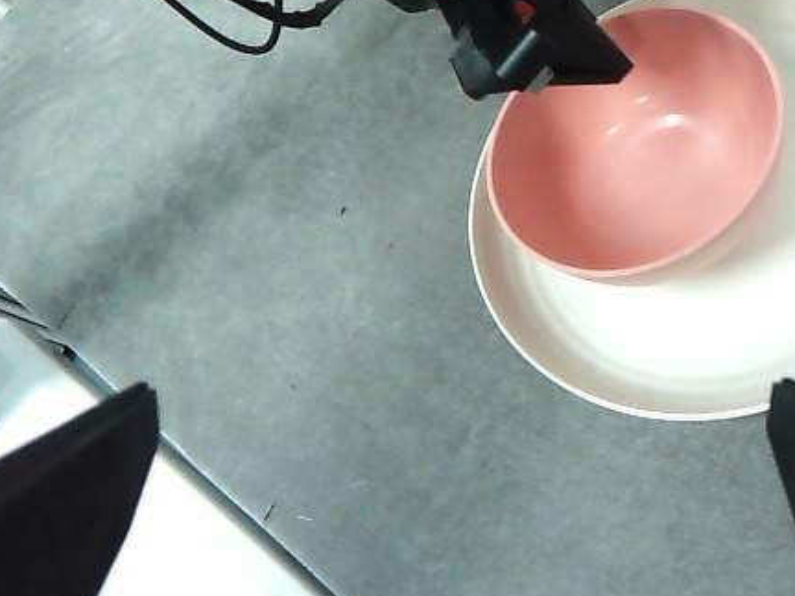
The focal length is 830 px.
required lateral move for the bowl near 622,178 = Right
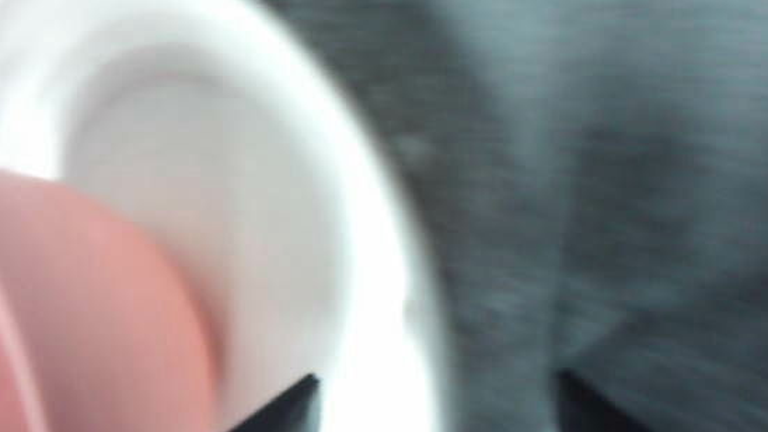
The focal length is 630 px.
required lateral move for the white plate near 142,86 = Left
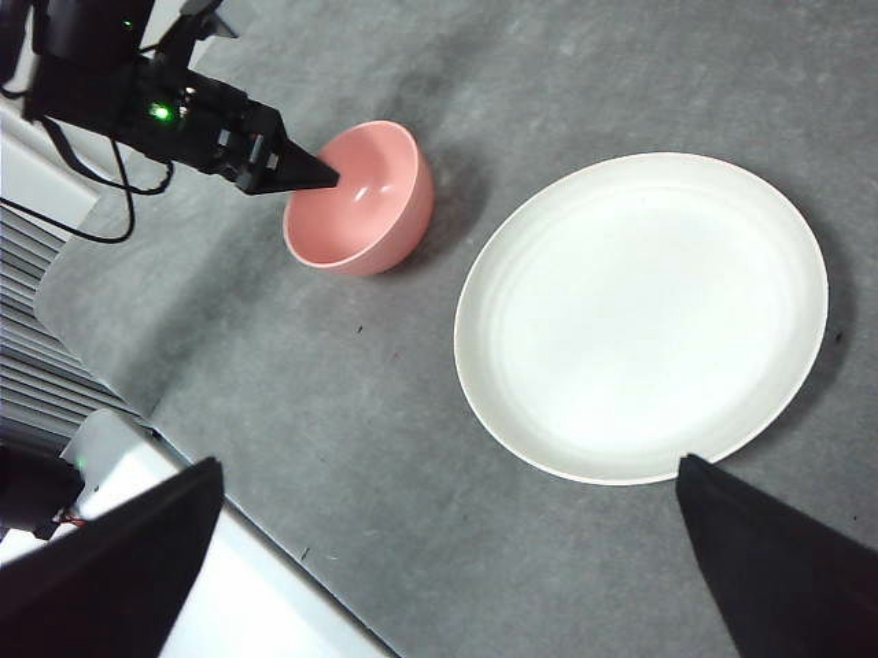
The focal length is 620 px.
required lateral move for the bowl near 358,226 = Left
